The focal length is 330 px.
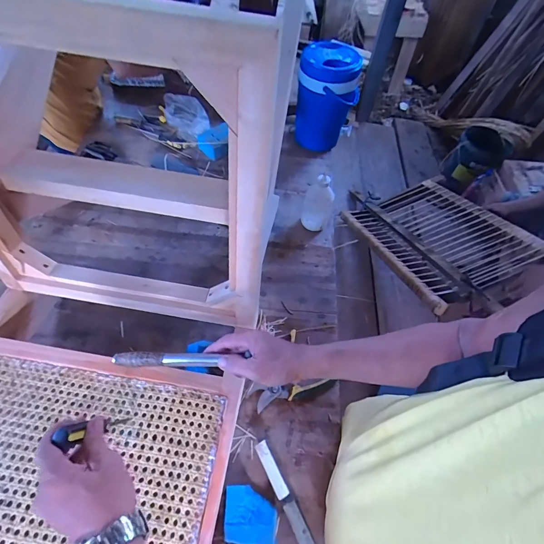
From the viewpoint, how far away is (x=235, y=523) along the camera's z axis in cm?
54.0

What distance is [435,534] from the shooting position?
227 mm

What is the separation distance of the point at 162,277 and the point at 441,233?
1573 mm

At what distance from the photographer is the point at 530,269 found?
1.31m

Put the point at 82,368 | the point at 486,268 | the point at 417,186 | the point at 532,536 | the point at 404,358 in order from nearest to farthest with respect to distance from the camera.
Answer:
the point at 532,536, the point at 404,358, the point at 82,368, the point at 486,268, the point at 417,186

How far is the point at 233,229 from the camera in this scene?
1.442 feet

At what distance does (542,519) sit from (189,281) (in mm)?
734

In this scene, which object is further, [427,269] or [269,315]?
[427,269]

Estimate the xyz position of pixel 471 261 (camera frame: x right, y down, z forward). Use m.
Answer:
(0.927, -0.047, 1.510)

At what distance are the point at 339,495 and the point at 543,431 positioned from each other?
0.26 m

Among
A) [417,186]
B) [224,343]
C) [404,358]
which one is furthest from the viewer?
[417,186]

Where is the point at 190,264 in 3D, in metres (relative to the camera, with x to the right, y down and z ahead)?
(-0.212, -0.019, 0.839)

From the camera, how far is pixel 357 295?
1.71 m

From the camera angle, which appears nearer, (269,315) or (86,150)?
(269,315)

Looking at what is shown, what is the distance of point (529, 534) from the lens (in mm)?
172

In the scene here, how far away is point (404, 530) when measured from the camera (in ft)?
0.83

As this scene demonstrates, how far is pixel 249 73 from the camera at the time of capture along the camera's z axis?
295 mm

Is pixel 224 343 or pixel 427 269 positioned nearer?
pixel 224 343

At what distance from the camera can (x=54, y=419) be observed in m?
0.52

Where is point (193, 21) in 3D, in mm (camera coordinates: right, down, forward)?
(-63, -201, 261)

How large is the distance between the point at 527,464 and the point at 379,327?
1541mm

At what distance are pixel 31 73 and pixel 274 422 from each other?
0.74m

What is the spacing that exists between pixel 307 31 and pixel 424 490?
1691mm
